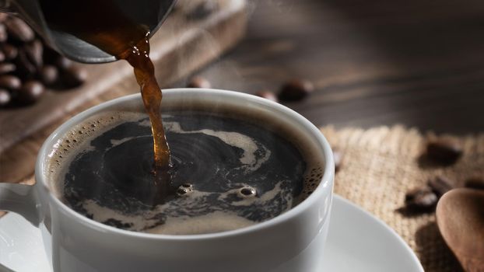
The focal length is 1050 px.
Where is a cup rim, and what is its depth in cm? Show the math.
Pixel: (245, 230)
Edges: (35, 169), (334, 169)
Span in pixels = 334 - 35 = 299 px
Real span ~ 8.5 cm
Depth = focal length * real span / span in pixels = 1050 * 8.5 / 299 = 29.8 cm
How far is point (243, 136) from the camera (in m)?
0.335
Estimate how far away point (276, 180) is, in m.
0.312
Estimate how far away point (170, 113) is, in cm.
34.5
